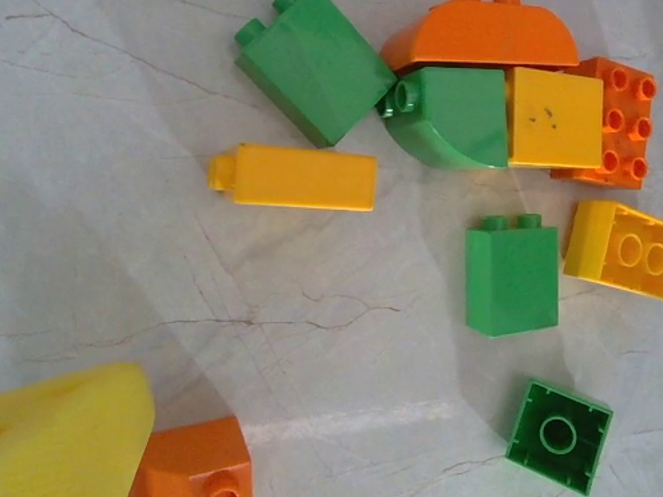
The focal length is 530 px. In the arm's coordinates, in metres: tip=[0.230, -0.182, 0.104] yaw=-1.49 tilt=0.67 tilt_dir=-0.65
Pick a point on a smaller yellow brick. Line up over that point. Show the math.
Smaller yellow brick: at (262, 175)
Where the gripper would land: (285, 306)
Offset right in the picture ≈ -0.015 m
Offset up in the picture ≈ 0.040 m
Picture right, in the arm's axes = (cos(yaw), sin(yaw)) = (cos(-1.49), sin(-1.49)) = (0.081, -0.997)
Picture up, in the arm's axes = (-sin(yaw), cos(yaw)) = (0.997, 0.081)
Move = offset right × picture right + offset up × picture up = -0.015 × (0.081, -0.997) + 0.040 × (0.997, 0.081) = (0.039, 0.018) m
Goal = tip + move = (0.230, -0.182) + (0.039, 0.018) = (0.269, -0.164) m
Length of the move = √(0.039² + 0.018²) = 0.043 m
Lined up before moving (within 0.02 m)? 0.043 ≥ 0.02, so no
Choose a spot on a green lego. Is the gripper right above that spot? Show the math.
Green lego: at (310, 62)
Where the gripper would land: (285, 306)
Offset right in the picture ≈ 0.002 m
Offset up in the picture ≈ 0.075 m
Picture right, in the arm's axes = (cos(yaw), sin(yaw)) = (cos(-1.49), sin(-1.49)) = (0.081, -0.997)
Picture up, in the arm's axes = (-sin(yaw), cos(yaw)) = (0.997, 0.081)
Move = offset right × picture right + offset up × picture up = 0.002 × (0.081, -0.997) + 0.075 × (0.997, 0.081) = (0.075, 0.004) m
Goal = tip + move = (0.230, -0.182) + (0.075, 0.004) = (0.305, -0.178) m
Length of the move = √(0.075² + 0.004²) = 0.075 m
Lined up (within 0.02 m)? 0.075 ≥ 0.02, so no
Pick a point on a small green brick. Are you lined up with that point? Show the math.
Small green brick: at (512, 263)
Where the gripper would land: (285, 306)
Offset right in the picture ≈ 0.077 m
Offset up in the picture ≈ 0.011 m
Picture right, in the arm's axes = (cos(yaw), sin(yaw)) = (cos(-1.49), sin(-1.49)) = (0.081, -0.997)
Picture up, in the arm's axes = (-sin(yaw), cos(yaw)) = (0.997, 0.081)
Move = offset right × picture right + offset up × picture up = 0.077 × (0.081, -0.997) + 0.011 × (0.997, 0.081) = (0.017, -0.076) m
Goal = tip + move = (0.230, -0.182) + (0.017, -0.076) = (0.247, -0.258) m
Length of the move = √(0.017² + (-0.076)²) = 0.078 m
Lined up (within 0.02 m)? 0.078 ≥ 0.02, so no
